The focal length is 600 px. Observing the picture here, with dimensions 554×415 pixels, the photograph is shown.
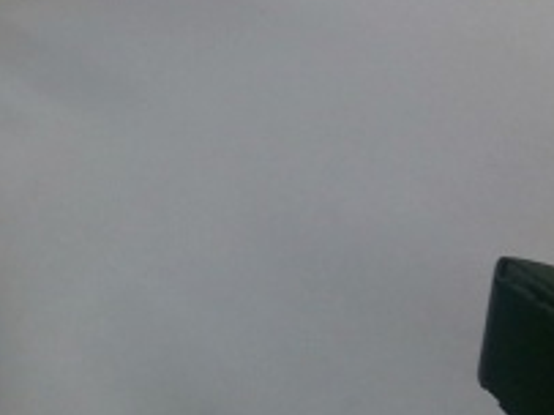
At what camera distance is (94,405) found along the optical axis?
15.2 centimetres

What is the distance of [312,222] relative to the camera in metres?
0.205

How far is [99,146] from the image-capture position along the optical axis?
23.1 centimetres

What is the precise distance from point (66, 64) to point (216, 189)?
11.6 cm

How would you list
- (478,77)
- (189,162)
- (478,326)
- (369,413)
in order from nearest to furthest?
1. (369,413)
2. (478,326)
3. (189,162)
4. (478,77)

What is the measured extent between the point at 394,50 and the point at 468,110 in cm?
5.1

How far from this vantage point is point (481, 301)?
0.185 metres

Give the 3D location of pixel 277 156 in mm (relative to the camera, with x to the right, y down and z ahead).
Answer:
(-1, -19, 229)

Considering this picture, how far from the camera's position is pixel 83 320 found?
0.562 feet

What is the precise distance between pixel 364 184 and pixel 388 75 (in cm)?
7.3

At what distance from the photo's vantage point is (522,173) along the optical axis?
0.227 meters

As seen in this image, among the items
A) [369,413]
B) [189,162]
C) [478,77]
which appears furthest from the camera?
[478,77]

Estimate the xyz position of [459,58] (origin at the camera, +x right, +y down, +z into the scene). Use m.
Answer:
(0.079, -0.065, 0.282)

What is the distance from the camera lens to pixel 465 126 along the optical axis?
0.246 metres

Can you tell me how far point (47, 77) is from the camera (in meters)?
0.265

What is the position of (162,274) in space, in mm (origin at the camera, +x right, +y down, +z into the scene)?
(-37, 21, 186)

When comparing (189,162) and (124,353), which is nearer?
(124,353)

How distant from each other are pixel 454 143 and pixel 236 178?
0.276 feet

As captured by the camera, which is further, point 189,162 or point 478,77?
point 478,77

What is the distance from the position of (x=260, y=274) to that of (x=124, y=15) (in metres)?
0.187

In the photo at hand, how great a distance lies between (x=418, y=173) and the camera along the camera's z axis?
0.225 metres

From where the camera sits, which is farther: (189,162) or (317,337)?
(189,162)

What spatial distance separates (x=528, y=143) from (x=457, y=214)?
5.1cm
